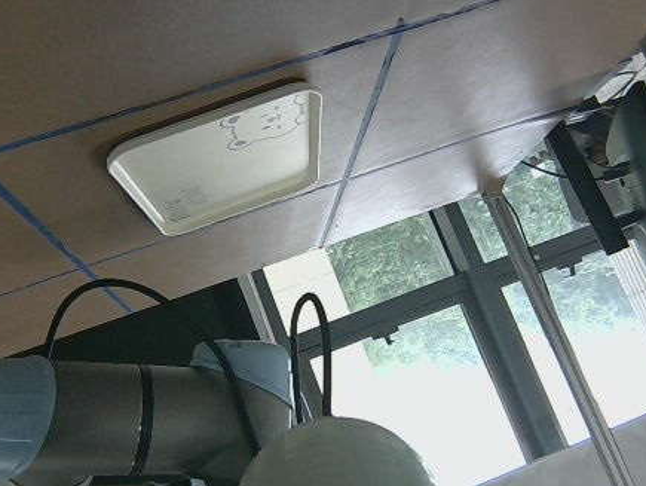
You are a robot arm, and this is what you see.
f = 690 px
Is it the case that the surface at (268, 180) is closer to the camera than the surface at (147, 152)?
no
What's the range from the camera to the surface at (217, 73)? (in metres)
Roughly 0.597 m from the viewpoint.
The surface at (45, 229) is how far from the camera? (in metres)
I'd estimate 0.772 m.
depth from camera for the surface at (374, 192)
(in metres)
1.168 m or so.
Would you say the surface at (308, 231) is behind the surface at (195, 205), depth-wise, from the camera's view?
yes
